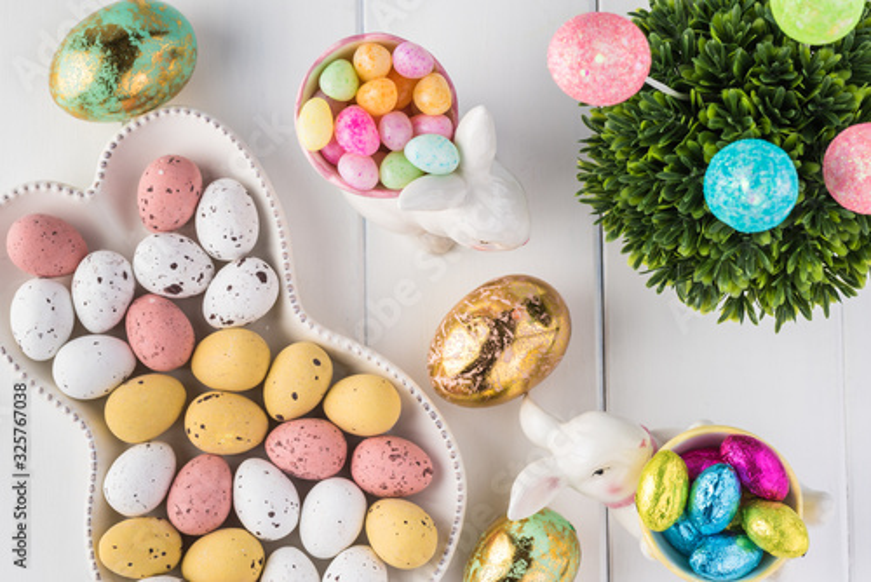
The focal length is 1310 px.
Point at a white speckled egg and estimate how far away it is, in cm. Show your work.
Pixel: (227, 220)
Endpoints: (223, 178), (230, 260)
Size in the image = sqrt((230 - 223)^2 + (260 - 178)^2) = 82 px
Physical size: about 3.1 cm
Depth = focal length * physical size / size in the image = 1310 * 3.1 / 82 = 49.5 cm
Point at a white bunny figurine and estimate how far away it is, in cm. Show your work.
Pixel: (460, 197)
Endpoints: (375, 222), (518, 182)
Size in the image = sqrt((518 - 375)^2 + (222 - 182)^2) = 148 px
Physical size: about 5.4 cm
Depth = focal length * physical size / size in the image = 1310 * 5.4 / 148 = 47.8 cm
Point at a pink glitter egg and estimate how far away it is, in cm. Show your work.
Pixel: (600, 58)
Endpoints: (547, 53), (648, 65)
Size in the image = sqrt((648 - 547)^2 + (65 - 53)^2) = 102 px
Physical size: about 3.1 cm
Depth = focal length * physical size / size in the image = 1310 * 3.1 / 102 = 39.8 cm
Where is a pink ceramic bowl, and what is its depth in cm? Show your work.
Pixel: (312, 87)
Endpoints: (342, 189), (368, 33)
Size in the image = sqrt((368 - 342)^2 + (189 - 33)^2) = 158 px
Physical size: about 5.6 cm
Depth = focal length * physical size / size in the image = 1310 * 5.6 / 158 = 46.4 cm
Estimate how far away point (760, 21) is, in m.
0.425
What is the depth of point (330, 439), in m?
0.488
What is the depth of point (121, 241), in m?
0.509
